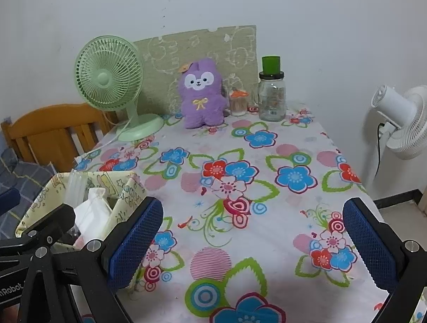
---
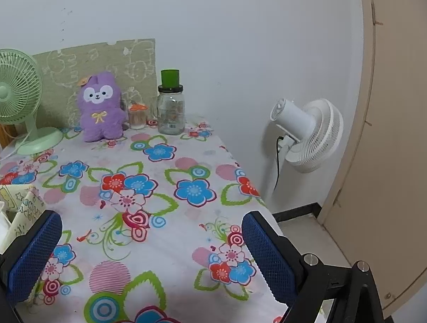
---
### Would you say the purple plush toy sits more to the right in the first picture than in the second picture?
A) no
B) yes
B

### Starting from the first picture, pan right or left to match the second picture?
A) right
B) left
A

